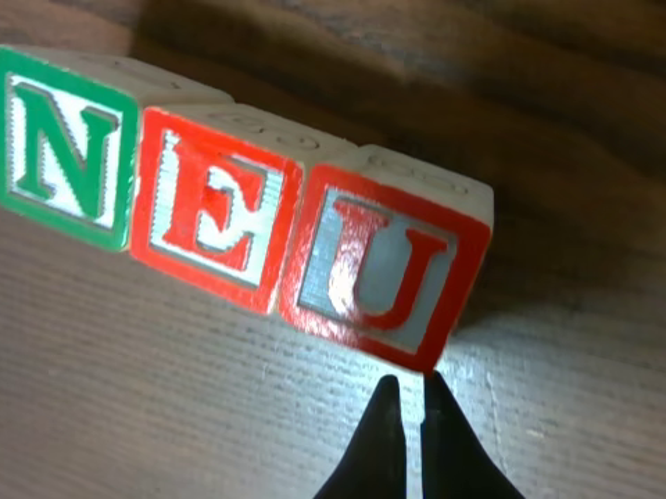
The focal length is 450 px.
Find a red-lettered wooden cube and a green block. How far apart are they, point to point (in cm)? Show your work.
Red-lettered wooden cube: at (396, 216), depth ≈ 7.0 cm
Green block: at (63, 118), depth ≈ 7.7 cm
Difference in the image plane ≈ 6.0 cm
Depth difference = 7.7 − 7.0 = 0.7 cm
Distance = √(difference in the image plane² + depth difference²) = √(6.0² + 0.7²) = 6.0 cm
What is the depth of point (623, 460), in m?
0.11
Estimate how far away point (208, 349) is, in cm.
12.5
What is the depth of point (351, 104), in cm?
9.7
